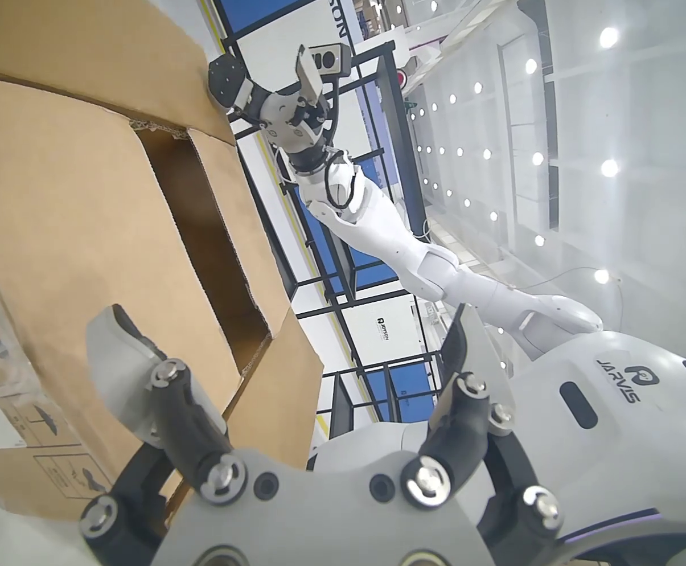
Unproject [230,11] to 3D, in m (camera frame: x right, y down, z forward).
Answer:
(-0.986, -2.421, 2.282)

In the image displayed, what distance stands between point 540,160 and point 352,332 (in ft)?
13.86

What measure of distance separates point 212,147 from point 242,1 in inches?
123.81

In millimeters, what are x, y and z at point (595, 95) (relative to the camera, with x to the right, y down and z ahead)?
(3415, -2538, 3620)

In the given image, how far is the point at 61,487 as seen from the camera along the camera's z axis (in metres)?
0.12

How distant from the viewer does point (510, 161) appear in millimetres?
5099

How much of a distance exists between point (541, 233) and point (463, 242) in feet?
5.35

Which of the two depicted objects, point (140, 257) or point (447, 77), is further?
point (447, 77)

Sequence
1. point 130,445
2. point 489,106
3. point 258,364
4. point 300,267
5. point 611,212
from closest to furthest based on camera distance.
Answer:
point 130,445 < point 258,364 < point 300,267 < point 611,212 < point 489,106

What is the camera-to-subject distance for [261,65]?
247.4 centimetres

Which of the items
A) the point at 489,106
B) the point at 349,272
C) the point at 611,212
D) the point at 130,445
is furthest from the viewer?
the point at 489,106

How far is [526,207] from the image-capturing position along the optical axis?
5178 millimetres

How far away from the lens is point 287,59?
2.45 metres

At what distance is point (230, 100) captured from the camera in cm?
30.7

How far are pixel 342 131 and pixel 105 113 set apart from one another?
9.630ft

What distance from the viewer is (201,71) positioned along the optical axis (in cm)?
27.7

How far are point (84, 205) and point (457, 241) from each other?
7.08 meters

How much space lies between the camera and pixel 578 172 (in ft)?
13.88

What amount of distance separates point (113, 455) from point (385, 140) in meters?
3.06

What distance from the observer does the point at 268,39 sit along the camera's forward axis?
7.829ft

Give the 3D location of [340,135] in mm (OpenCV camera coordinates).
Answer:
(-29, -1469, 2744)

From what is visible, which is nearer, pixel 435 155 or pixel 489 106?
pixel 489 106
